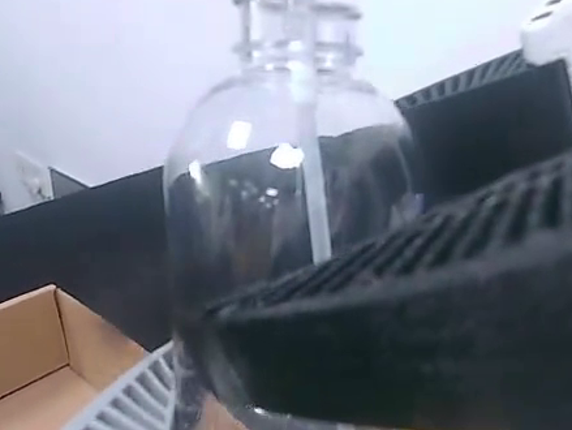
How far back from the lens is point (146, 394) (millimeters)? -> It's about 136 mm away.
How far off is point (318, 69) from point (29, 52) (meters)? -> Approximately 1.218 m.
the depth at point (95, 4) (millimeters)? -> 1004 mm from the camera.
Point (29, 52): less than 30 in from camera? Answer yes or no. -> No
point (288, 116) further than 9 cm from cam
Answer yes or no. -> Yes
